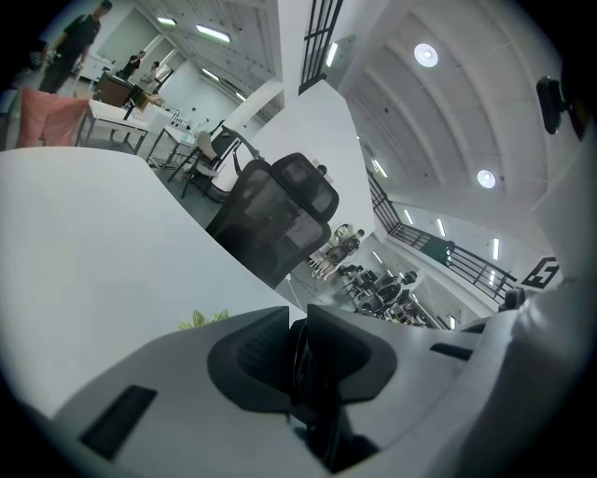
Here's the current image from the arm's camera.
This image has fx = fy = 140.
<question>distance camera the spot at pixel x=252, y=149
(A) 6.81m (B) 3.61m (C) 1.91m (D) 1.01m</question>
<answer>(C)</answer>
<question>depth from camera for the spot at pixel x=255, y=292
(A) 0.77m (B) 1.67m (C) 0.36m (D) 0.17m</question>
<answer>(C)</answer>
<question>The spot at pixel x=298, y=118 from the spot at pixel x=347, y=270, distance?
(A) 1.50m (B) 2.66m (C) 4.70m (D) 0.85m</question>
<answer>(C)</answer>
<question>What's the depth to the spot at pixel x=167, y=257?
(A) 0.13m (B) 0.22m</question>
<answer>(B)</answer>
